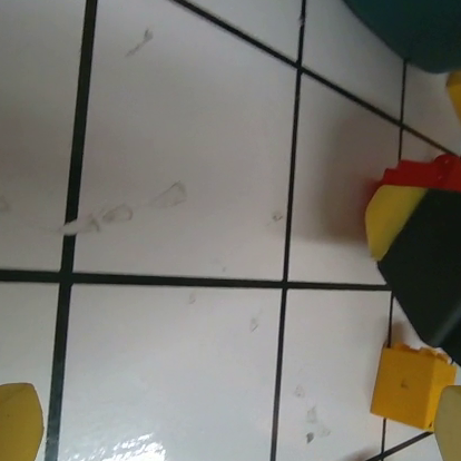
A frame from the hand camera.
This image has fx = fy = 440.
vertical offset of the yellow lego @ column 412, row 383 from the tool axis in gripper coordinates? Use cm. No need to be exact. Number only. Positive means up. -10
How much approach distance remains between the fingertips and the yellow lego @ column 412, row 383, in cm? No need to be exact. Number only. 11
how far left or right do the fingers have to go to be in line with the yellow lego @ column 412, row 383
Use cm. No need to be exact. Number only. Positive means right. 10
